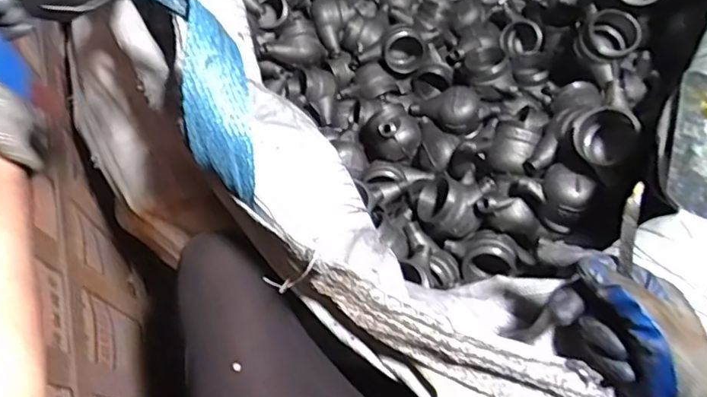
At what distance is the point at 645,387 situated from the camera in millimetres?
424

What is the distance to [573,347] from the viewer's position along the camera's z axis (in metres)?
0.473

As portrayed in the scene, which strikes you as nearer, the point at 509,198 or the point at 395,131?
the point at 509,198

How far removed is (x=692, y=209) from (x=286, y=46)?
762mm

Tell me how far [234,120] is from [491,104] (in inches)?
25.71

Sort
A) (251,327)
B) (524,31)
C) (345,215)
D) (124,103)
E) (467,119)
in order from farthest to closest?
(524,31) → (467,119) → (124,103) → (345,215) → (251,327)

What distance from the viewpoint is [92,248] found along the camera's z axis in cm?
86.6

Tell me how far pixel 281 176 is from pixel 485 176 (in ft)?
1.159

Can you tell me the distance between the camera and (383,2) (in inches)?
46.83

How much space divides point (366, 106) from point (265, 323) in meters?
0.593

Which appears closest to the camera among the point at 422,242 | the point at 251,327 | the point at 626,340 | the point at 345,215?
the point at 626,340

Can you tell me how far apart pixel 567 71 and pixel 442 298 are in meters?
0.654

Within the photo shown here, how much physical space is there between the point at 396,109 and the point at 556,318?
1.950 feet

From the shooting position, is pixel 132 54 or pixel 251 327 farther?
pixel 132 54

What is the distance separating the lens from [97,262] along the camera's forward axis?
863 mm

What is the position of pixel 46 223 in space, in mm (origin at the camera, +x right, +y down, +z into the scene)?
(-392, 31, 706)

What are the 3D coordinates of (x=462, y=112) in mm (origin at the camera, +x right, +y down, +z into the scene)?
(200, -158, 1027)

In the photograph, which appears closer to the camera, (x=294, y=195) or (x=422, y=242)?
(x=294, y=195)

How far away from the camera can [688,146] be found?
54.7 centimetres

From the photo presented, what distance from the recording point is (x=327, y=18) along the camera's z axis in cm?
111.2

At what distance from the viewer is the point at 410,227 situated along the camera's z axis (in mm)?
899

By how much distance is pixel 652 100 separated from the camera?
2.830 ft

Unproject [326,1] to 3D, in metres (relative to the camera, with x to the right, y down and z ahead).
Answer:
(-0.055, -0.399, 1.101)
